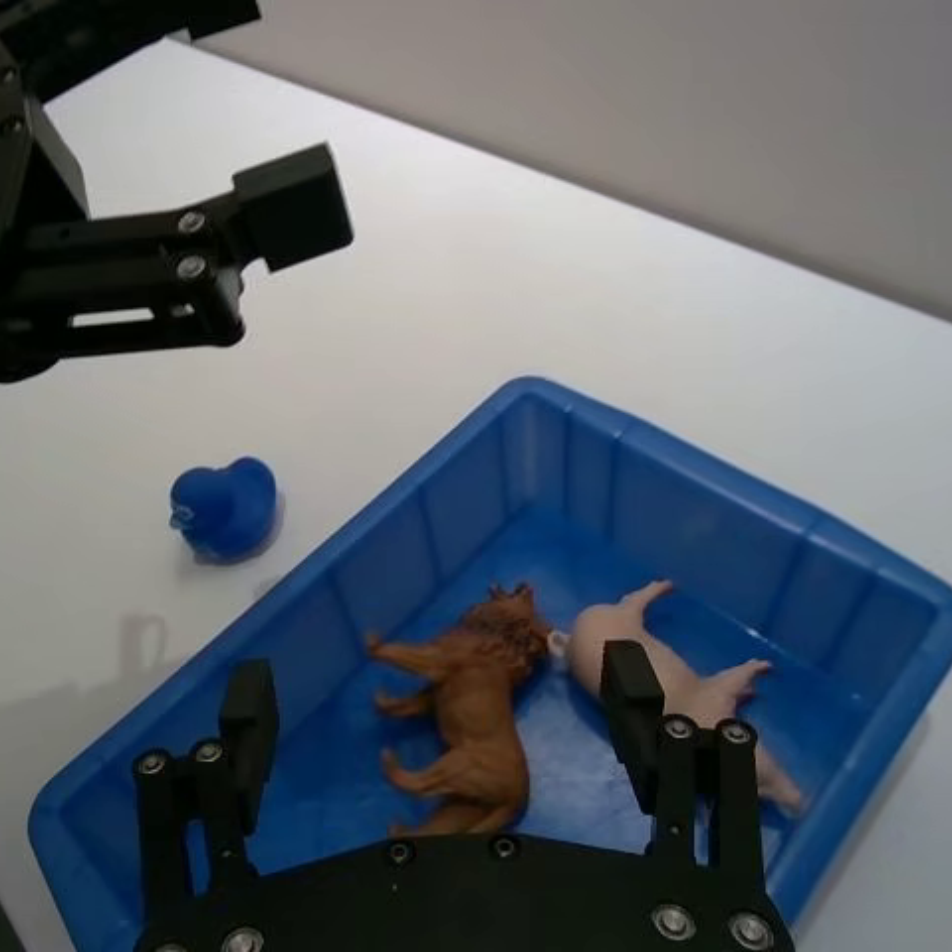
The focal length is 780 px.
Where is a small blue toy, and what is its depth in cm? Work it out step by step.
Pixel: (225, 508)
Opposite edges: (172, 525), (276, 502)
Size in pixels = √((276 − 172)² + (525 − 502)²) = 107 px
True size ≈ 4.8 cm
Distance from the camera = focal length × true size / size in pixels = 780 × 4.8 / 107 = 35.0 cm
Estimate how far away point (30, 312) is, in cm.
13.9
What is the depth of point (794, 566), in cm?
27.1
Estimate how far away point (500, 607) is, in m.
0.305
